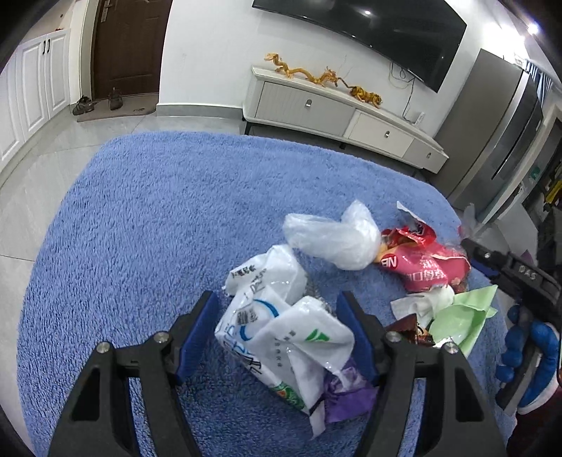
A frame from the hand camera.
[INFO] can see the white wrapper: 1
[INFO] deeper object, the blue rug at x=141, y=229 vs pixel x=415, y=197: Pixel x=415, y=197
[INFO] pixel x=320, y=358 observed depth: 8.2 centimetres
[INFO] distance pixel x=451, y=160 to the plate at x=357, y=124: No plate visible
